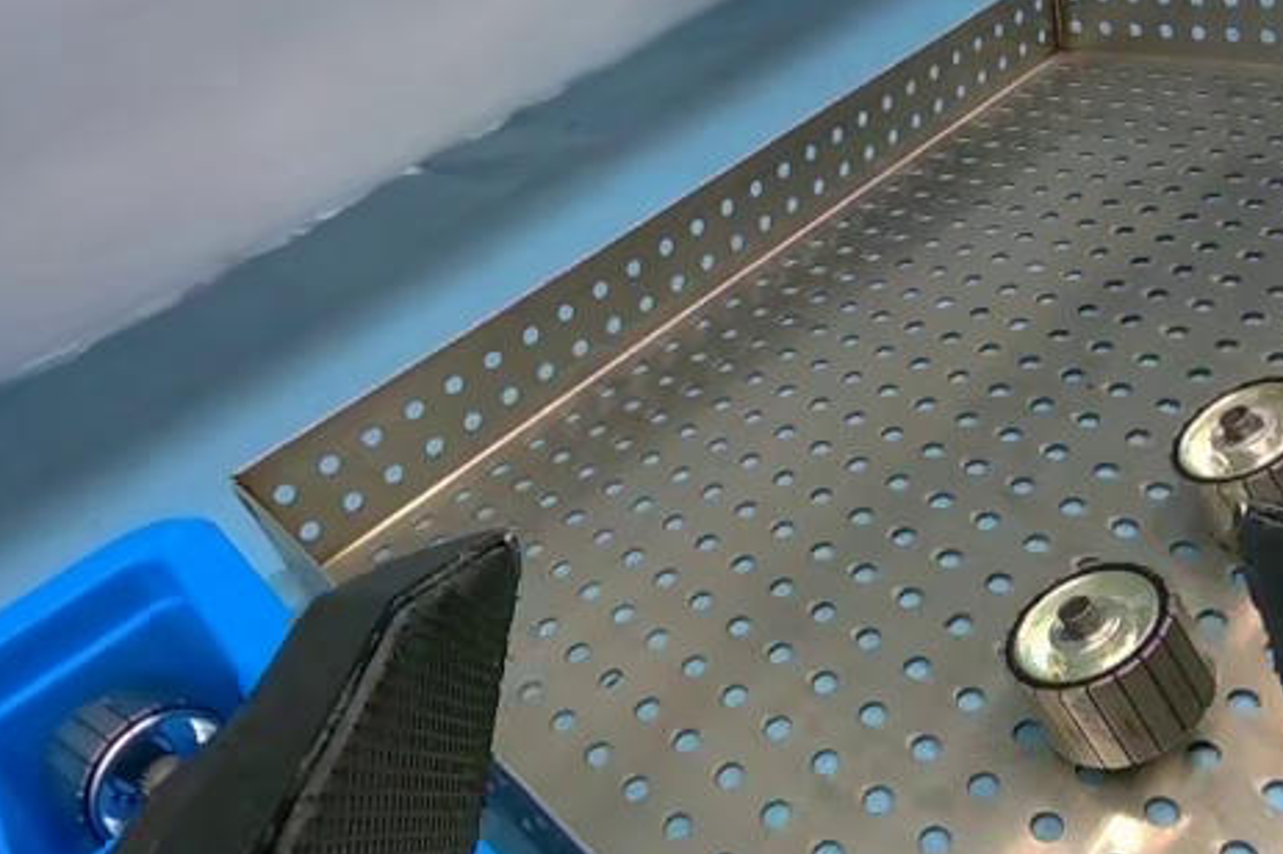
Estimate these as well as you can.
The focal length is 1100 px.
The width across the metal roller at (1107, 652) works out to 3.4 centimetres.
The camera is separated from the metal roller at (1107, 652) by 22.3 centimetres.
